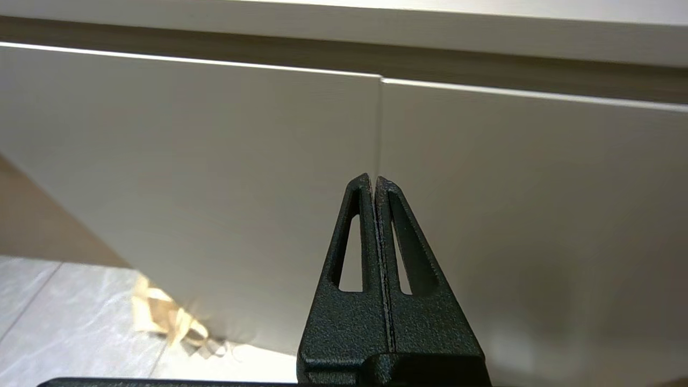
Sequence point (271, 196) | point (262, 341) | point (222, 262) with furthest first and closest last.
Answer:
point (262, 341)
point (222, 262)
point (271, 196)

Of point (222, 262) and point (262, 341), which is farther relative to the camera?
point (262, 341)

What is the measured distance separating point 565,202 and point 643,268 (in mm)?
140

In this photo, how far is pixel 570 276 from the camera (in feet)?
1.299

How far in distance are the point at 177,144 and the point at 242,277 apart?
33.2cm

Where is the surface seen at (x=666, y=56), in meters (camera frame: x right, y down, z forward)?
(0.194, -0.086, 0.209)

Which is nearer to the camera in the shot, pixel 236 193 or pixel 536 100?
pixel 536 100

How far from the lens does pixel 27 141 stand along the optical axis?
42.7 centimetres

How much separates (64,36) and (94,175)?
21.4 cm

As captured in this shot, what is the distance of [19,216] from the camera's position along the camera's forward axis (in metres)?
0.979

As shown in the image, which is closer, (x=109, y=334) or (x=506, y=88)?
(x=506, y=88)

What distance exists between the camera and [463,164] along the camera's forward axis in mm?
299

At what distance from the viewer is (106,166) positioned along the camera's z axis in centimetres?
43.2

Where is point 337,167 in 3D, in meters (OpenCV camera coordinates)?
(-0.007, -0.030, 0.338)

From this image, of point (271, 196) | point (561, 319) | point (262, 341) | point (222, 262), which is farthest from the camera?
point (262, 341)

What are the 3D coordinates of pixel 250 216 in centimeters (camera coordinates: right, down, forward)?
(-12.1, 2.2, 45.0)

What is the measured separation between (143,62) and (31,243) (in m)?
1.227

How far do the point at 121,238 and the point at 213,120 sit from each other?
0.420 meters

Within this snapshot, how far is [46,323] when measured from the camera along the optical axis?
3.623 ft

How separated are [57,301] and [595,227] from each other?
4.834ft

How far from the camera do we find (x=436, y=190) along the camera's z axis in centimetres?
33.1

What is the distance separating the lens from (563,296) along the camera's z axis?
1.432 feet

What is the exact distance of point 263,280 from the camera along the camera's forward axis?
2.025ft
